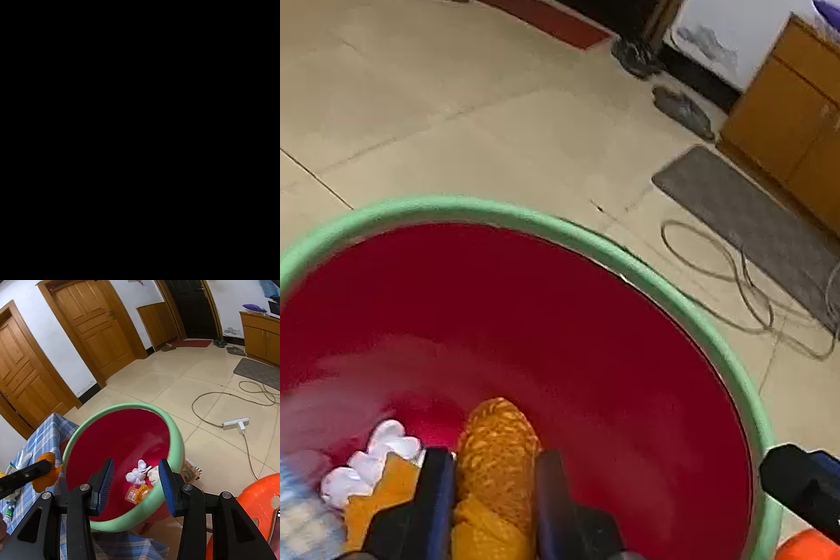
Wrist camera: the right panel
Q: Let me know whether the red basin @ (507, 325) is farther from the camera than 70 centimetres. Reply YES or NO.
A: NO.
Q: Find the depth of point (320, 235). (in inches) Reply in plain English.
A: From where the picture was taken, point (320, 235) is about 8.6 inches away.
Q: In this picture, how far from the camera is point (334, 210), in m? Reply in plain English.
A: Relative to the camera, point (334, 210) sits at a depth of 0.979 metres.
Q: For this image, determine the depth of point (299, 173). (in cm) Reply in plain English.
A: The depth of point (299, 173) is 101.1 centimetres.
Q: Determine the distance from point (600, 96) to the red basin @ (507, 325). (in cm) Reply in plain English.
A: Going straight from point (600, 96) to the red basin @ (507, 325) covers 163.6 centimetres.
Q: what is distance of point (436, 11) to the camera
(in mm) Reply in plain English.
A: Seen from the camera, point (436, 11) lies at a depth of 1863 millimetres.
